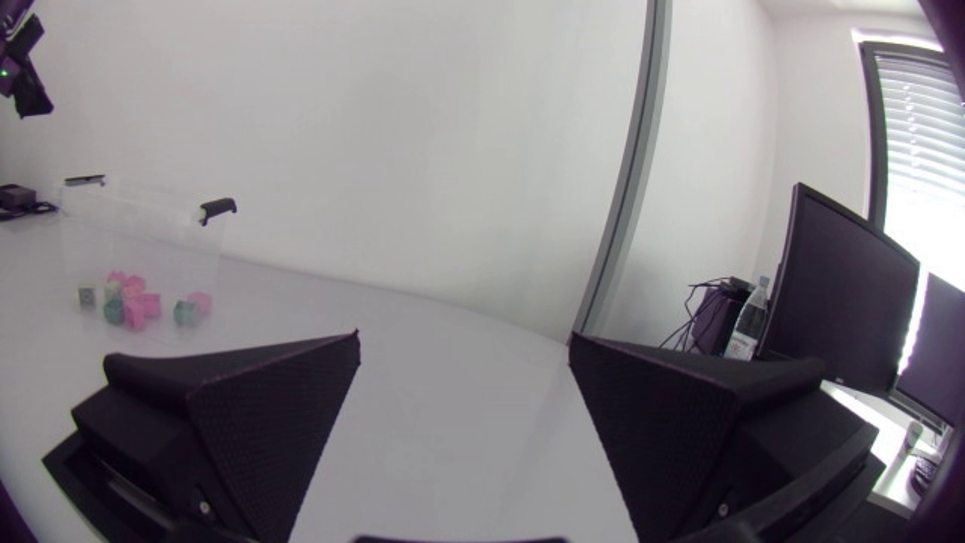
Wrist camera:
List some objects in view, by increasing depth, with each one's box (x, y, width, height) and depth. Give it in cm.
- green cube: [173, 300, 26, 27], 34.6 cm
- pink cube: [187, 291, 26, 24], 38.6 cm
- clear plastic bottle: [724, 276, 45, 84], 62.1 cm

